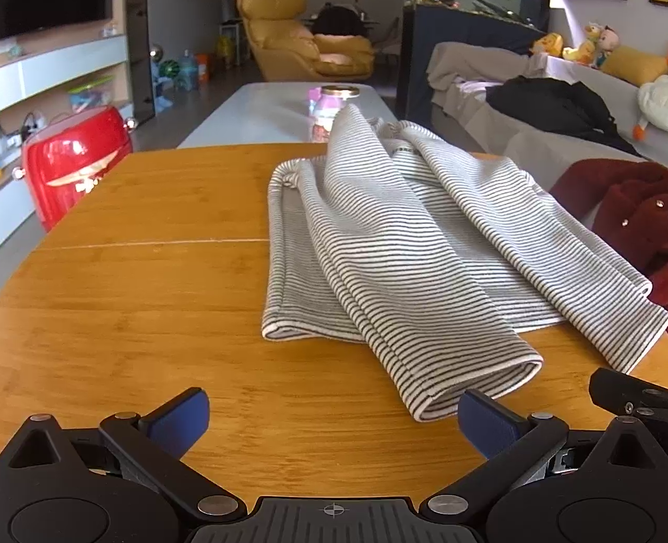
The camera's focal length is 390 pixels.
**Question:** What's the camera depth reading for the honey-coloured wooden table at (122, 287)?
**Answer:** Approximately 27.1 cm

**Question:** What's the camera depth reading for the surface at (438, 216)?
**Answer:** Approximately 34.4 cm

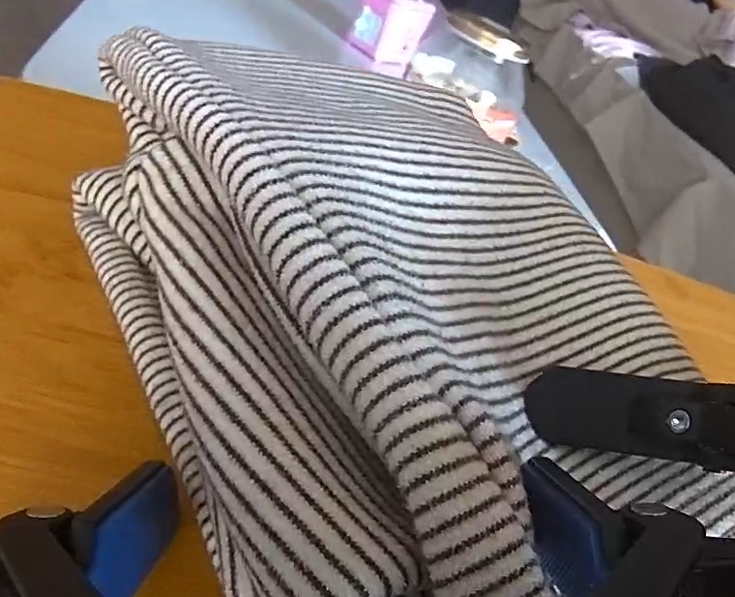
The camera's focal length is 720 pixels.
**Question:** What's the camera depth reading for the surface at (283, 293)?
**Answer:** Approximately 14.5 cm

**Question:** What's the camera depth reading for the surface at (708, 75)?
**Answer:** Approximately 144.5 cm

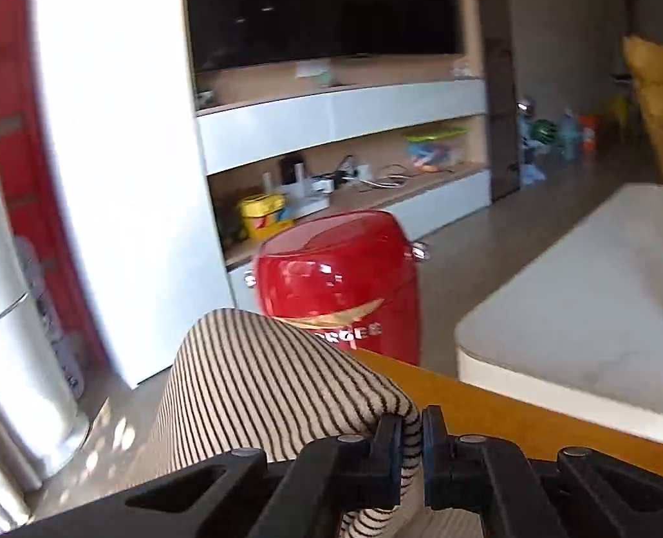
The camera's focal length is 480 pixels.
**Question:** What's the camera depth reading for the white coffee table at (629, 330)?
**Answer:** Approximately 61.4 cm

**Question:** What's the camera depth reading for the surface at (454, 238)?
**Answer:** Approximately 235.0 cm

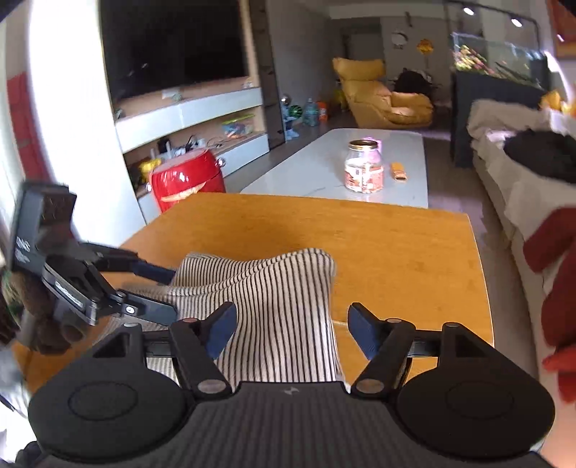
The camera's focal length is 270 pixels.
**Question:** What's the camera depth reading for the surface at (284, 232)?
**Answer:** Approximately 43.5 cm

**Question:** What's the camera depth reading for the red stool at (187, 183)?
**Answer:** Approximately 81.4 cm

